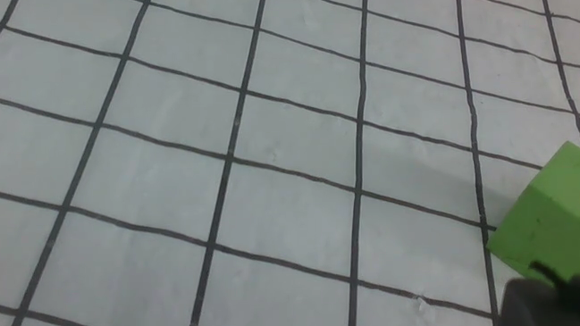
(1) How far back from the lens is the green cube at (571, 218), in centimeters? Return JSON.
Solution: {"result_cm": 27.0}
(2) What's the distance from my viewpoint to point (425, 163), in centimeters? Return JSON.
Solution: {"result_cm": 32.3}
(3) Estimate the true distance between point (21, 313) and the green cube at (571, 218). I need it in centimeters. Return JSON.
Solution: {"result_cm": 17.5}
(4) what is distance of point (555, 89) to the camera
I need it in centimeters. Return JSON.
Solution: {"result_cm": 38.5}
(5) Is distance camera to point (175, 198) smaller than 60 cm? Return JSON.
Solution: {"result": true}
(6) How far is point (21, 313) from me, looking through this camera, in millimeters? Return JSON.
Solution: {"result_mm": 229}
